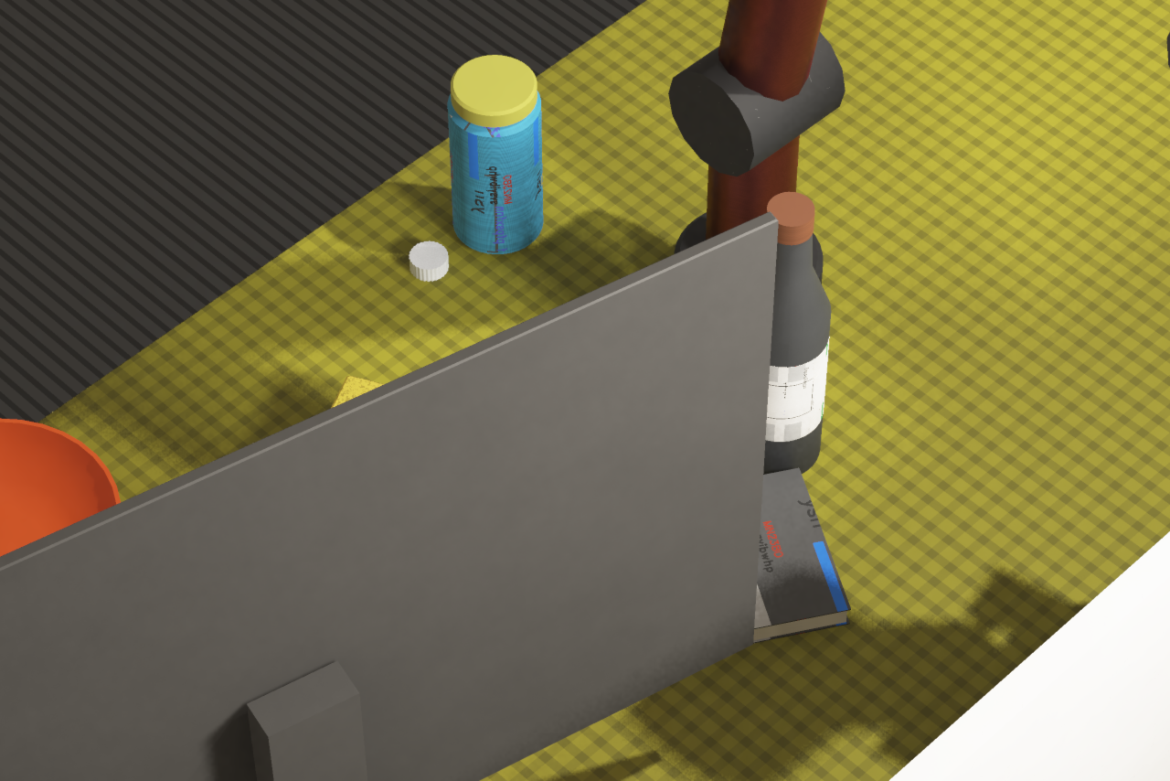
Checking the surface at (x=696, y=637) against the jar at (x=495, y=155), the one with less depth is the surface at (x=696, y=637).
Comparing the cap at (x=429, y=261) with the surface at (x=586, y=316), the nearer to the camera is the surface at (x=586, y=316).
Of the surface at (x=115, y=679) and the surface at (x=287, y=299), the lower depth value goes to the surface at (x=115, y=679).
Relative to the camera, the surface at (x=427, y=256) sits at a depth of 8 feet.
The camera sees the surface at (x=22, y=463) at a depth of 7 feet.
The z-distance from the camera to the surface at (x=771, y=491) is 7 feet.
